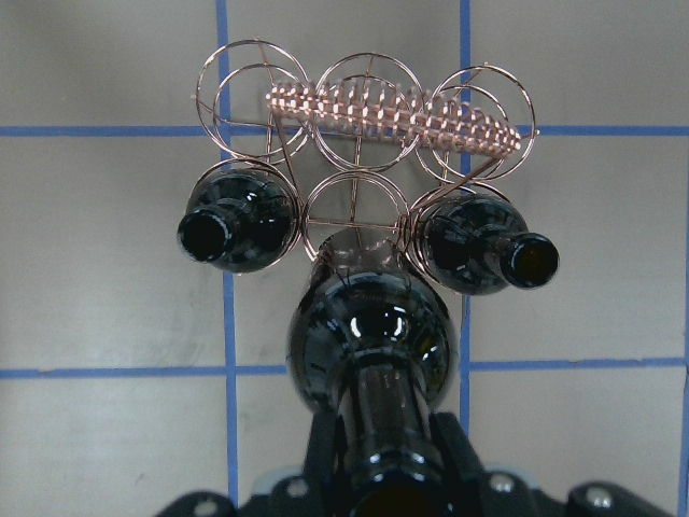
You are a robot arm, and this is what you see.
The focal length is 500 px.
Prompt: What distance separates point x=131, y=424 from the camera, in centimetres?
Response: 49.8 cm

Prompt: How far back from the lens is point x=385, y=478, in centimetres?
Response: 11.8 cm

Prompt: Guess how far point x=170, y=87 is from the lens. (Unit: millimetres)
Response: 475 mm

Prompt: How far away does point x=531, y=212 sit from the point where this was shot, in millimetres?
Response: 497 mm

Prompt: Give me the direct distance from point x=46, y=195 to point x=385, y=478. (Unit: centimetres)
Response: 48.5 cm

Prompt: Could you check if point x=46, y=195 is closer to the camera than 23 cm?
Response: no

